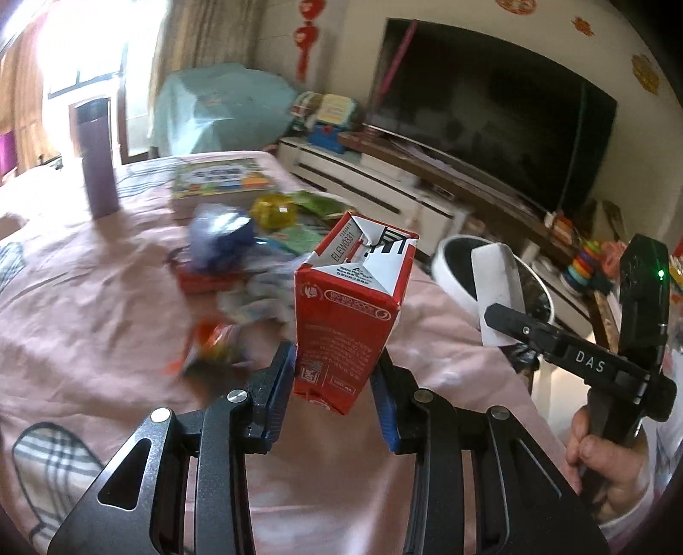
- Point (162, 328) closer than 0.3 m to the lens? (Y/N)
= Y
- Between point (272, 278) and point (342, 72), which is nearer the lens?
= point (272, 278)
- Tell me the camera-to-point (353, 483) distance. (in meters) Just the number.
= 0.135
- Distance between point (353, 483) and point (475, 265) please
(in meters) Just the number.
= 0.181
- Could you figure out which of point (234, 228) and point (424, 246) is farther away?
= point (424, 246)
